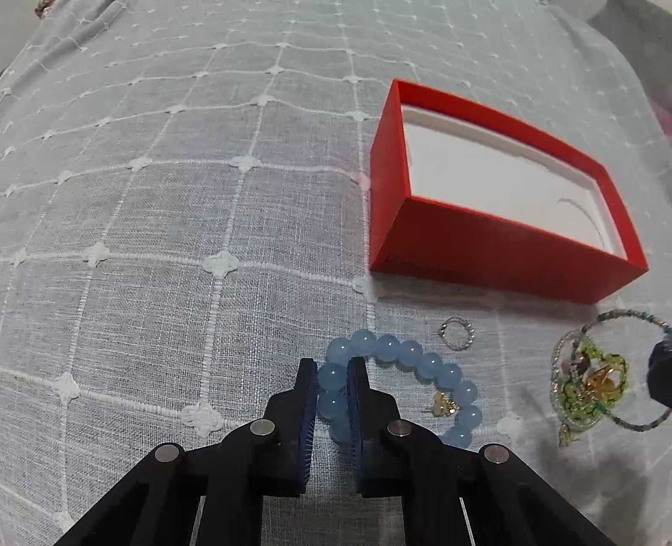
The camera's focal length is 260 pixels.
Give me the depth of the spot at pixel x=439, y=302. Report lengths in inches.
~6.0 inches
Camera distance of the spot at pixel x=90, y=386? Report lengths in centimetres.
~10.2 centimetres
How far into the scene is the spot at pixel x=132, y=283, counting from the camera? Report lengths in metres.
~0.128 metres
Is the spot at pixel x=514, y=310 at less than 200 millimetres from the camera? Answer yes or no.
yes
